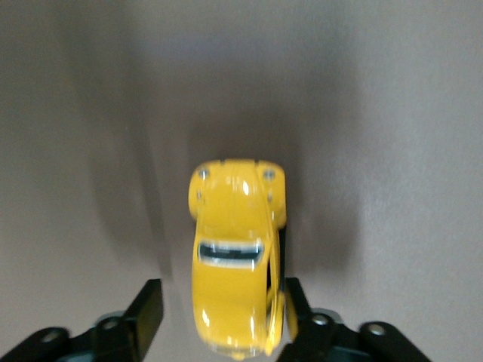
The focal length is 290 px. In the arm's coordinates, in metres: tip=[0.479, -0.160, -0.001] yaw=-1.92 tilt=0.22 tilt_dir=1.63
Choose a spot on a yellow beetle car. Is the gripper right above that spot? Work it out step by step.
Yellow beetle car: at (237, 195)
Where the gripper would land: (224, 288)
Offset right in the image ≈ 0.013 m
Offset up in the image ≈ 0.060 m
Image right, in the arm's axes = (cos(yaw), sin(yaw)) = (cos(-1.92), sin(-1.92)) = (-0.342, -0.940)
Image up, in the arm's axes = (-sin(yaw), cos(yaw)) = (0.940, -0.342)
Move = offset right × image right + offset up × image up = 0.013 × (-0.342, -0.940) + 0.060 × (0.940, -0.342) = (0.052, -0.033) m
Target = tip + move = (0.479, -0.160) + (0.052, -0.033) = (0.531, -0.193) m
Distance to move = √(0.052² + (-0.033)²) = 0.062 m
Lined up (within 0.02 m)? 0.062 ≥ 0.02, so no
